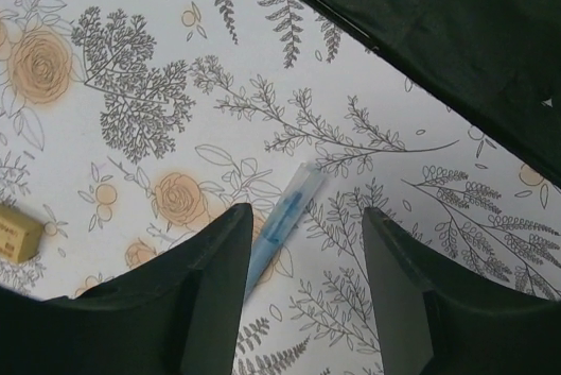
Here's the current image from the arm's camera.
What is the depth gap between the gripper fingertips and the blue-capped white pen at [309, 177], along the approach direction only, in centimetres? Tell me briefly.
The blue-capped white pen at [309, 177] is 3.5 cm ahead.
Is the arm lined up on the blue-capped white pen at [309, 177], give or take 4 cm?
Yes
